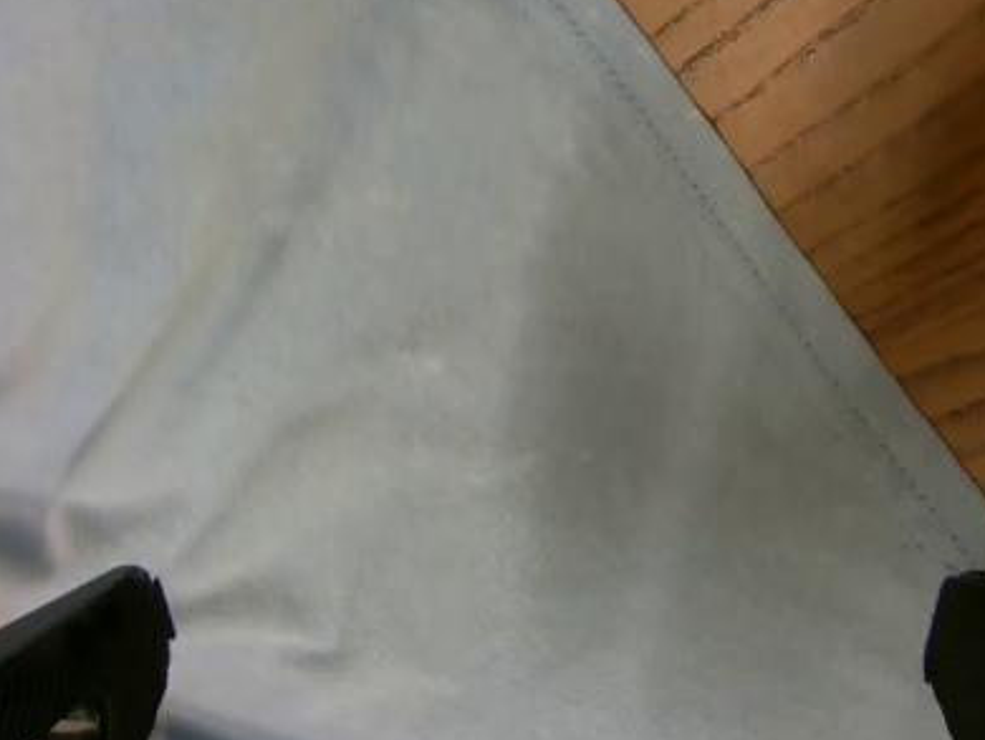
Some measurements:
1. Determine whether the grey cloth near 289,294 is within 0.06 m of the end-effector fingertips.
no
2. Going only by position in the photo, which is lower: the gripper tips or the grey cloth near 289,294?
the gripper tips
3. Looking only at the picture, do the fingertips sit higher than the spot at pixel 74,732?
yes
